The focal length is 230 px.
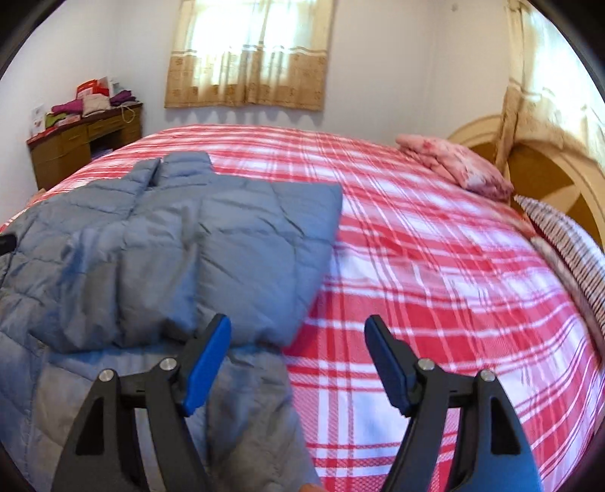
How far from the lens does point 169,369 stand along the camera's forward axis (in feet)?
0.215

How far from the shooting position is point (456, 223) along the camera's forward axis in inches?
17.25

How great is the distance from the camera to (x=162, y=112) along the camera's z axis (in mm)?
1696

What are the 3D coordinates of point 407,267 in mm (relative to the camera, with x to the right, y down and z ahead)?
(145, 13, 284)

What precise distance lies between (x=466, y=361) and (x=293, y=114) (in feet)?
7.059

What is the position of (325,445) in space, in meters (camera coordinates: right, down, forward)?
(0.019, 0.123, 0.116)

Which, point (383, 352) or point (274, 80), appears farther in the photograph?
point (274, 80)

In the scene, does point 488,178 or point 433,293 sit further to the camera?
point 488,178

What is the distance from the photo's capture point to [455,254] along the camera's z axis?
33.2 centimetres

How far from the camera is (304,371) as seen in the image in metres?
0.161

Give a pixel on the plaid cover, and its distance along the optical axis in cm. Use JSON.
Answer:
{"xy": [434, 265], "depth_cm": 29.7}

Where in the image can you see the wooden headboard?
[548,166]

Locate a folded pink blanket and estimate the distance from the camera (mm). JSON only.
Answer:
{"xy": [453, 162], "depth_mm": 770}

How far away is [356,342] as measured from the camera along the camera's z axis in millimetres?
187

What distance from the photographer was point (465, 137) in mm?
1098

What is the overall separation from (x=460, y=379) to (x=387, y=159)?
0.939 metres

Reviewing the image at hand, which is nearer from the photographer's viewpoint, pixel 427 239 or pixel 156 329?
pixel 156 329

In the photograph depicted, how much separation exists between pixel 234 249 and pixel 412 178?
2.295 ft

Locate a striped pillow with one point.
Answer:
(567, 242)

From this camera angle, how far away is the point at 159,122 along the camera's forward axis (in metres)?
1.762

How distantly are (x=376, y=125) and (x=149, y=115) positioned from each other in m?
2.261
